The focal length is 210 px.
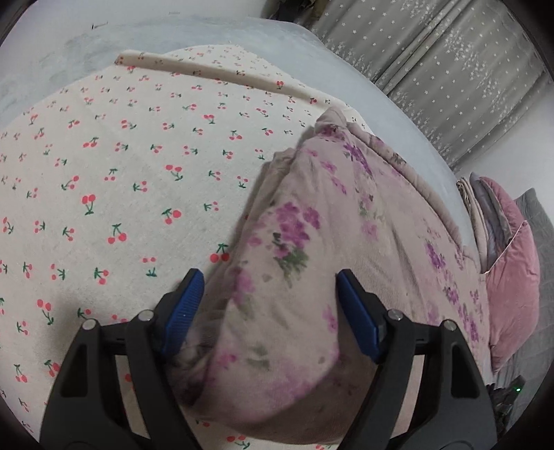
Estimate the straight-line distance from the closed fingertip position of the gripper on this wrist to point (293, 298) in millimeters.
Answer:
41

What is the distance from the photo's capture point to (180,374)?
0.219 feet

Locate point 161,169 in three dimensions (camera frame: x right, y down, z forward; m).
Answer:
(-0.086, -0.040, 0.149)

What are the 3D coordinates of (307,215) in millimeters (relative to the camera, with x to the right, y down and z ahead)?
(21, -3, 118)

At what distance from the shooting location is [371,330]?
67mm

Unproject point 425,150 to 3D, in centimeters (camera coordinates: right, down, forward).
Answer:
(60.9, -27.5, 64.6)

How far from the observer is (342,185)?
5.79 inches

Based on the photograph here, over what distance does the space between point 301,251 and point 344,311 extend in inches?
1.47

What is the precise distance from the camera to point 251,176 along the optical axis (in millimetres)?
176

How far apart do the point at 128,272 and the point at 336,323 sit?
0.392 ft

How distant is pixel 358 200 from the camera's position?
0.148 meters

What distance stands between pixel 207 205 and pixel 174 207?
2.5cm

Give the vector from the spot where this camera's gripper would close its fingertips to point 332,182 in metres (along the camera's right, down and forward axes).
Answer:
(0.043, -0.061, 0.012)

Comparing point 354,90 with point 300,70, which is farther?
point 354,90

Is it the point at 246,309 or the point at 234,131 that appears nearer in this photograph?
the point at 246,309

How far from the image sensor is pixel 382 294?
0.363ft

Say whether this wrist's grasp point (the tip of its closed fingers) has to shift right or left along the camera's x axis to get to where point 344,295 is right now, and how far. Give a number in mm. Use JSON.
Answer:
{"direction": "right", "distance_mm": 36}

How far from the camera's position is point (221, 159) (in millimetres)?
174

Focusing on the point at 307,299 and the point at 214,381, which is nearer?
the point at 214,381

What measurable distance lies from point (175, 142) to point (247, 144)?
0.068 m

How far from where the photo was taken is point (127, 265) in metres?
0.106

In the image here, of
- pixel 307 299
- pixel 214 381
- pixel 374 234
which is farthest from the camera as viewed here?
pixel 374 234

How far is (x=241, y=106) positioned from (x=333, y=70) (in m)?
0.547

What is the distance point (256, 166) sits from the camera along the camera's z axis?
183 mm

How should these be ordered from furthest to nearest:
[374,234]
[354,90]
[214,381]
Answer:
[354,90]
[374,234]
[214,381]

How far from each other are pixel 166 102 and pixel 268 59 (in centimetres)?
30.4

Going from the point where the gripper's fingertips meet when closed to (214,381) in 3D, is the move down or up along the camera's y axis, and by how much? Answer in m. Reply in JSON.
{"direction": "down", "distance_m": 0.028}
